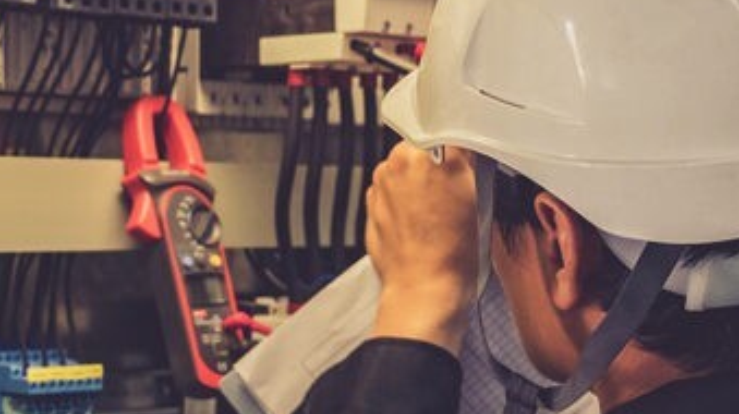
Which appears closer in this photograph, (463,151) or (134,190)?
(463,151)

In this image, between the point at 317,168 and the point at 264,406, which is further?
the point at 317,168

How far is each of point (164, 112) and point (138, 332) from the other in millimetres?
441

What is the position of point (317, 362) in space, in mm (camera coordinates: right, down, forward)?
(-52, 154, 1851)

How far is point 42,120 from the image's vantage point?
3.02 meters

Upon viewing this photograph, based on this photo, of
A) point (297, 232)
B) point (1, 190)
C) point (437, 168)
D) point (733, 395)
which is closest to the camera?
point (733, 395)

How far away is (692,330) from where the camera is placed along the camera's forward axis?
4.69 feet

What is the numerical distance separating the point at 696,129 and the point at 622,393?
233 millimetres

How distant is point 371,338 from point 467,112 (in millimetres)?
225

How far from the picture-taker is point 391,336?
1.59 metres

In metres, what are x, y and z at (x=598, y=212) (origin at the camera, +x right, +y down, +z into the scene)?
(0.17, 0.00, 1.42)

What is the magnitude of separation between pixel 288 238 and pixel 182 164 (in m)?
0.27

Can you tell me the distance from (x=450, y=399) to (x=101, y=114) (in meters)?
1.55

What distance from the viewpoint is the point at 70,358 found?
2843mm

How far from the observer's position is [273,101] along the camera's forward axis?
3.26 m

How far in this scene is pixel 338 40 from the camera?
2.87 m

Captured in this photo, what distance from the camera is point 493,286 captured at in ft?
5.61

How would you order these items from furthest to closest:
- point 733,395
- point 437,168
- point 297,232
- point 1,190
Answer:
point 297,232
point 1,190
point 437,168
point 733,395

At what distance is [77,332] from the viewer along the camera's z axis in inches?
122

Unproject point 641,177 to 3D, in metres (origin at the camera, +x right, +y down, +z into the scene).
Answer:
(0.20, -0.02, 1.40)

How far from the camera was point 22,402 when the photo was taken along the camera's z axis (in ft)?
8.94

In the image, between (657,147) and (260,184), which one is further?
(260,184)

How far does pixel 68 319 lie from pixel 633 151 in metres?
1.80
